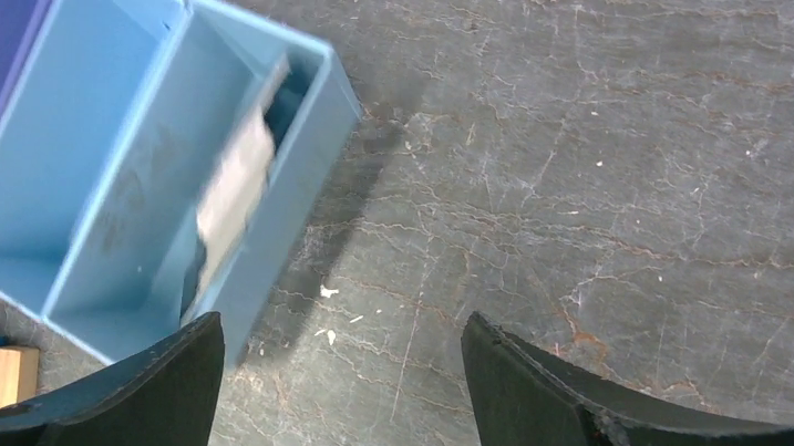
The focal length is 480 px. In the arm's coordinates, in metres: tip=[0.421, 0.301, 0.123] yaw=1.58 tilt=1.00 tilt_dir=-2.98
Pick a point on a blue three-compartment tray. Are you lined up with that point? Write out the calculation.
Blue three-compartment tray: at (47, 166)
Where the gripper would land, going straight down: (391, 318)
Offset right in the picture ≈ -0.188 m
Offset up in the picture ≈ 0.085 m
Picture right, in the arm's axes = (cos(yaw), sin(yaw)) = (cos(1.58), sin(1.58)) = (-0.009, 1.000)
Picture up, in the arm's axes = (-sin(yaw), cos(yaw)) = (-1.000, -0.009)
Move = offset right × picture right + offset up × picture up = -0.188 × (-0.009, 1.000) + 0.085 × (-1.000, -0.009) = (-0.083, -0.189) m
Goal = tip + move = (0.421, 0.301) + (-0.083, -0.189) = (0.338, 0.112) m
Distance to move = √((-0.083)² + (-0.189)²) = 0.206 m
Lined up (within 0.02 m)? 0.206 ≥ 0.02, so no
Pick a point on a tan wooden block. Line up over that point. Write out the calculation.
Tan wooden block: at (13, 375)
Where the gripper would land, going straight down: (391, 318)
Offset right in the picture ≈ -0.238 m
Offset up in the picture ≈ -0.037 m
Picture right, in the arm's axes = (cos(yaw), sin(yaw)) = (cos(1.58), sin(1.58)) = (-0.009, 1.000)
Picture up, in the arm's axes = (-sin(yaw), cos(yaw)) = (-1.000, -0.009)
Move = offset right × picture right + offset up × picture up = -0.238 × (-0.009, 1.000) + (-0.037) × (-1.000, -0.009) = (0.039, -0.238) m
Goal = tip + move = (0.421, 0.301) + (0.039, -0.238) = (0.460, 0.063) m
Distance to move = √(0.039² + (-0.238)²) = 0.241 m
Lined up before moving (within 0.02 m)? 0.241 ≥ 0.02, so no
